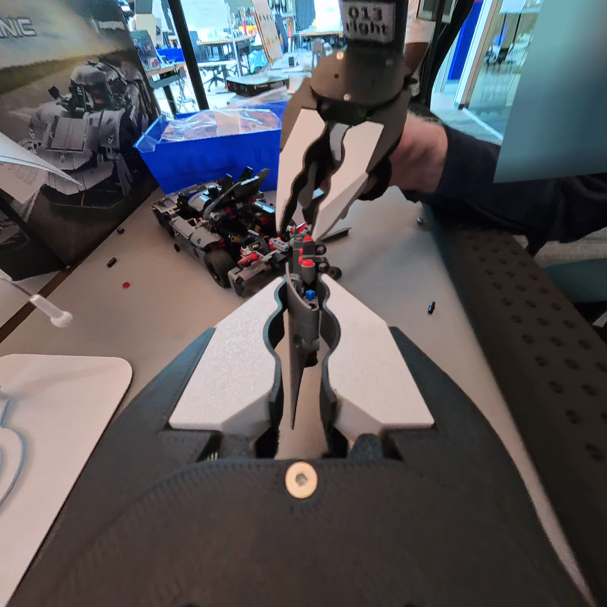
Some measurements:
Prompt: Let me know the depth of the spot at (x=494, y=393).
Response: 0.21 m

Prompt: the depth at the grey lego sub-assembly near (x=303, y=315)?
Response: 0.11 m

Prompt: Depth reading at the blue bin near (x=210, y=154)?
Response: 0.43 m

Prompt: Less than 0.7 m from the camera: is that where the spot at (x=538, y=252) is?
Response: No

Prompt: Does the spot at (x=29, y=460) appear deeper in the image than the spot at (x=236, y=97)?
Response: No

Prompt: What is the direct line distance between the grey lego sub-assembly near (x=303, y=315) and the blue bin near (x=210, y=154)?
Response: 0.43 m

